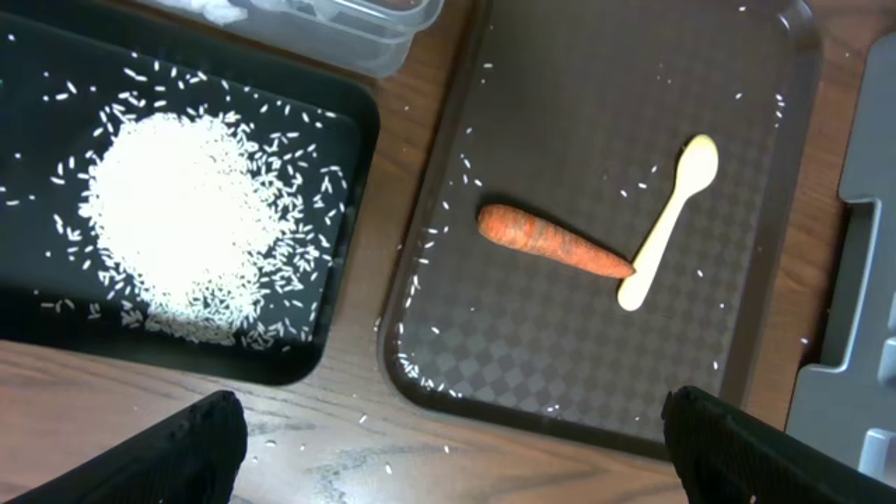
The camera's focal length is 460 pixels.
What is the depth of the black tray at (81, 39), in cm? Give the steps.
Physical span ≈ 20.4 cm
Opposite edges: (138, 362), (196, 32)
Span in pixels = √((196 − 138)² + (362 − 32)²) = 335 px
Depth = focal length × physical span ÷ span in pixels = 460 × 20.4 ÷ 335 = 28.0 cm
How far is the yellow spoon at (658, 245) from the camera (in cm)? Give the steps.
Physical span ≈ 15.9 cm
Opposite edges: (626, 310), (711, 141)
Span in pixels = √((711 − 626)² + (310 − 141)²) = 189 px
Depth = focal length × physical span ÷ span in pixels = 460 × 15.9 ÷ 189 = 38.7 cm
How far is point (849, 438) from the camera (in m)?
0.34
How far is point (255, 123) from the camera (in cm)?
29.7
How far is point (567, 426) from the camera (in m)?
0.34
